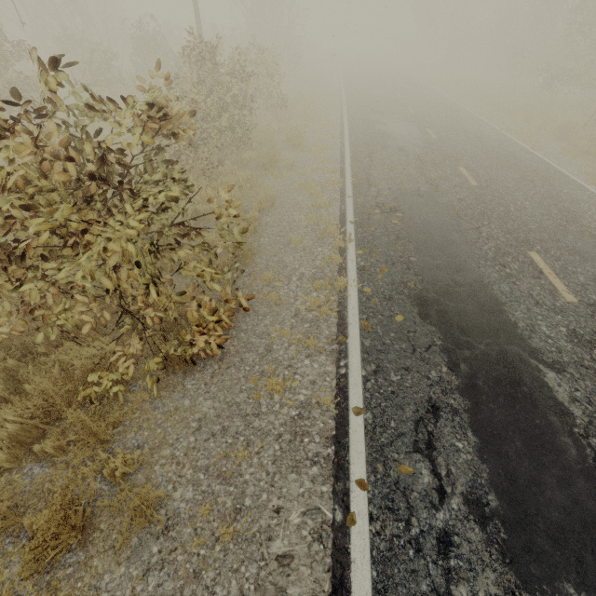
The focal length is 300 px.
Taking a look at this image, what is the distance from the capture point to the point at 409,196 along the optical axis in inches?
317

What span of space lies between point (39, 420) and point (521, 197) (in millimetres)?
11050

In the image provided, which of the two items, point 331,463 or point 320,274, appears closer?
point 331,463

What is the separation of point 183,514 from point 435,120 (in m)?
17.8

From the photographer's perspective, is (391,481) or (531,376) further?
(531,376)

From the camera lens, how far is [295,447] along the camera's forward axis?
11.3ft

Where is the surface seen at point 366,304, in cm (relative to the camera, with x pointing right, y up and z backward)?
(115, -12, -499)

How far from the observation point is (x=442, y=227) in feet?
22.3

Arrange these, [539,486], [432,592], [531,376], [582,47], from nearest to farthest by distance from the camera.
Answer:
[432,592], [539,486], [531,376], [582,47]

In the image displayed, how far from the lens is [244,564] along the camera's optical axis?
2.69m

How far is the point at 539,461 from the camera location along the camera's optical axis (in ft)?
10.3

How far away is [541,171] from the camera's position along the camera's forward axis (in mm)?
9789

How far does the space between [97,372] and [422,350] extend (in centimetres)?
420

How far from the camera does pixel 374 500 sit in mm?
2932

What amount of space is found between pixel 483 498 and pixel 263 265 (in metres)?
4.79

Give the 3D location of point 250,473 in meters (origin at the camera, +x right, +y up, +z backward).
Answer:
(-0.51, -1.91, -3.24)

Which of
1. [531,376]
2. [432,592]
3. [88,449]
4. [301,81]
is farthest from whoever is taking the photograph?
[301,81]

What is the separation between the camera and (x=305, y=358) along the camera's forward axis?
4.35 metres

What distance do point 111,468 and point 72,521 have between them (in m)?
0.46

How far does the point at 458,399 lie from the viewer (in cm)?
369

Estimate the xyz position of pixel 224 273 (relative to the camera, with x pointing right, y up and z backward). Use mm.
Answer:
(-1430, 483, -5828)

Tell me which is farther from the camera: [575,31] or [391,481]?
[575,31]
